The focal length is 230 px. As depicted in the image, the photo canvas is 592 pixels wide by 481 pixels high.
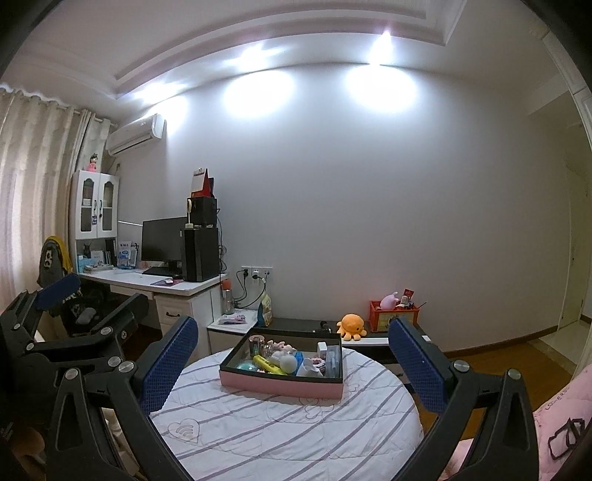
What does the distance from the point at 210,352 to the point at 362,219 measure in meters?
1.430

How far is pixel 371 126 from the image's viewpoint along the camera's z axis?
1471 millimetres

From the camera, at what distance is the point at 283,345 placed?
1.948 feet

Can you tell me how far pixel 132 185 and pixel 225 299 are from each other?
1.618 meters

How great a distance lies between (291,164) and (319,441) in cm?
163.9

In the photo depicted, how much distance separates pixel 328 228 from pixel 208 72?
180.9cm

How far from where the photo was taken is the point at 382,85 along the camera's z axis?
1.410m

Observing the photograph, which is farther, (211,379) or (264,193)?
(264,193)

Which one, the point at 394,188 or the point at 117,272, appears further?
the point at 117,272

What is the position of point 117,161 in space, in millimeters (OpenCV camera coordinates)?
(-2060, -1088, 1955)

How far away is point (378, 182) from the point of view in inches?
59.38

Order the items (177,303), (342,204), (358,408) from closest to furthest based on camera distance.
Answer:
(358,408) → (177,303) → (342,204)

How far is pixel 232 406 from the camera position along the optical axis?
1.252ft

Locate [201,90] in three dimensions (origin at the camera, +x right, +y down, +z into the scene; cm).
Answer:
(-89.4, -162.0, 170.0)

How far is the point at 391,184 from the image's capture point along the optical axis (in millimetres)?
1493

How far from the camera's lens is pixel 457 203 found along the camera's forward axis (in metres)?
1.403

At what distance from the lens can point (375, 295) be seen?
62.09 inches
